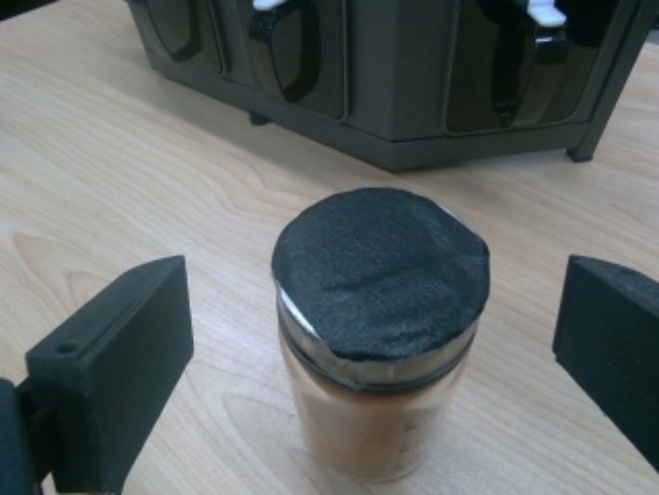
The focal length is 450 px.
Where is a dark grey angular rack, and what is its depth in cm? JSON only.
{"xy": [394, 93], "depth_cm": 25.9}
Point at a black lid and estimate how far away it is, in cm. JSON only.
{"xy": [377, 269], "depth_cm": 11.7}
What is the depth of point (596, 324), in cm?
8.6
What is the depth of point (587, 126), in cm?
28.5
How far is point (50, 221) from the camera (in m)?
0.29
